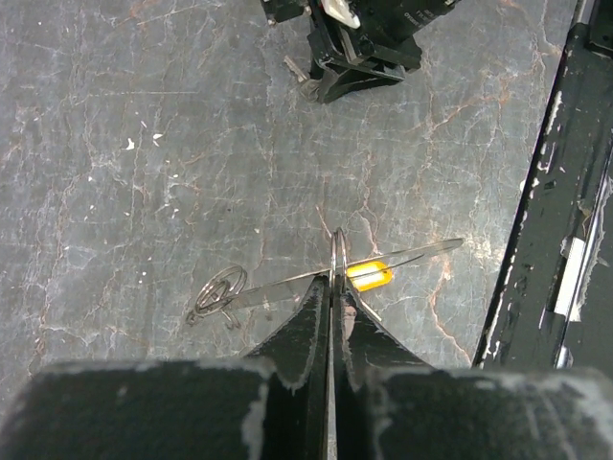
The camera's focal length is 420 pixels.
What's the camera depth reading for pixel (x=315, y=176)?
[A] 9.0 inches
[B] 5.5 inches
[C] 3.4 inches
[D] 14.6 inches
D
how far away is pixel (x=500, y=219) from the camera in this shot
[A] 14.0 inches
[B] 30.1 inches
A
Tell me the distance from the viewpoint to pixel (x=12, y=188).
[A] 39.0 inches
[B] 15.2 inches
[C] 62.5 inches
[D] 24.3 inches
B
Quick one: depth of pixel (x=462, y=153)?
[A] 14.5 inches
[B] 20.3 inches
A
Depth of pixel (x=333, y=127) from the viewer?
[A] 40.7 inches
[B] 67.2 inches
[C] 14.9 inches
[D] 24.6 inches
C
Is it more than 20 inches from the camera to pixel (x=420, y=331)?
[A] No
[B] Yes
A
